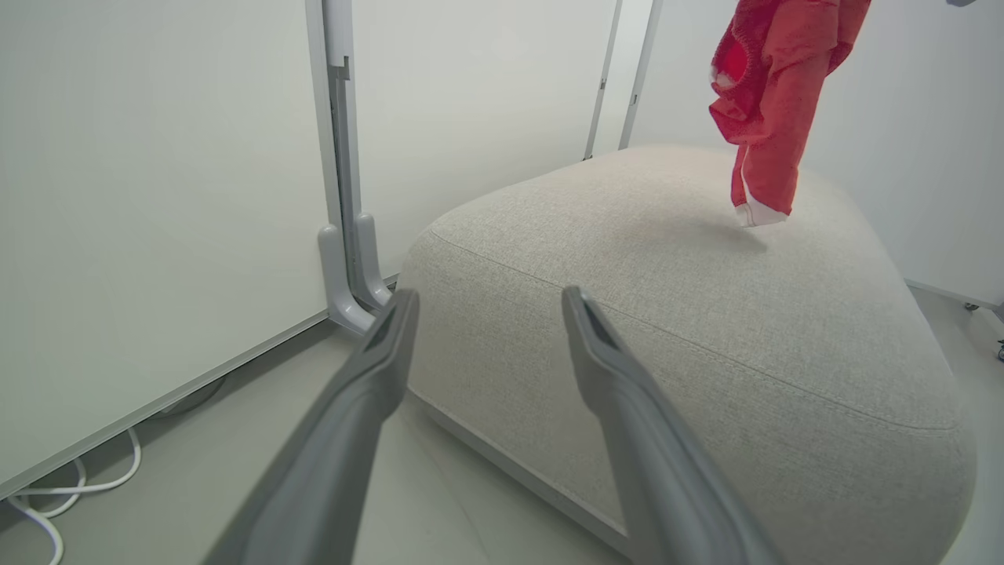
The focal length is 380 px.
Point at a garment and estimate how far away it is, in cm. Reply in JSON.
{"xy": [789, 38], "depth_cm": 30.7}
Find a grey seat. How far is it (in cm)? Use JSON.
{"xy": [765, 315], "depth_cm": 31.2}
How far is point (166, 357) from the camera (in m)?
0.50
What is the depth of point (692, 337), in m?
0.31
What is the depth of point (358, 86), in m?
0.61
